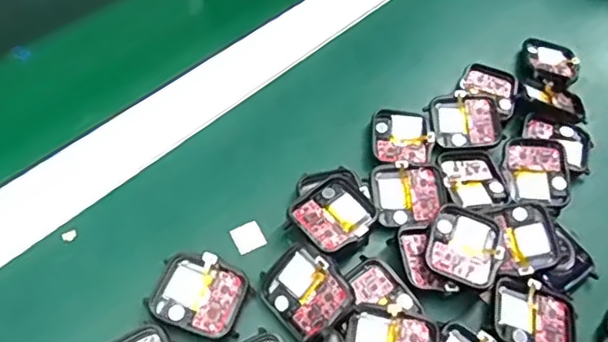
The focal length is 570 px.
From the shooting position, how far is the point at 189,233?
0.32 metres

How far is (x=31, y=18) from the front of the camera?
3.390ft

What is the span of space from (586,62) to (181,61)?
292mm

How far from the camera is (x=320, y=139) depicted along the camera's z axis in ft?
1.19

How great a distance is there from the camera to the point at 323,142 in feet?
1.19

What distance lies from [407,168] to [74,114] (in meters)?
0.21

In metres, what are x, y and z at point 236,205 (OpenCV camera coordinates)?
(-0.039, 0.019, 0.330)

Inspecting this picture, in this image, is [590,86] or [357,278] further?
[590,86]

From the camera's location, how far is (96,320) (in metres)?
0.29

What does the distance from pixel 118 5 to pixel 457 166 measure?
0.28 meters

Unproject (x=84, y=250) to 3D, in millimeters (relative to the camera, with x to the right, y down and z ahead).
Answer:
(-116, 42, 305)

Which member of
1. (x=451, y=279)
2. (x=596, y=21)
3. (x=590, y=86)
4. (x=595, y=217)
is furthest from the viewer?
(x=596, y=21)

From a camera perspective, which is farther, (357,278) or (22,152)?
(22,152)

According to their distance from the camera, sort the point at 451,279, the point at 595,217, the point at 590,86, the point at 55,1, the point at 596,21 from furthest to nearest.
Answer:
the point at 55,1 → the point at 596,21 → the point at 590,86 → the point at 595,217 → the point at 451,279

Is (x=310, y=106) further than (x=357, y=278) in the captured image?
Yes

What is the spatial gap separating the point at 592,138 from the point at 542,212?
9.4cm

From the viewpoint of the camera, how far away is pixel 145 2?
430mm

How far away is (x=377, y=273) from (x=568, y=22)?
27.2 cm

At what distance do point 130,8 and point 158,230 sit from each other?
0.651 feet

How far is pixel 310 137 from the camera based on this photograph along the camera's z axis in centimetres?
36.5

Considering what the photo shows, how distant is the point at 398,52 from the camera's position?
406 mm

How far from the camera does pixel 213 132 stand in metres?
0.35

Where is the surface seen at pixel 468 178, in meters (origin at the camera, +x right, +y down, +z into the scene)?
(0.099, 0.004, 0.345)
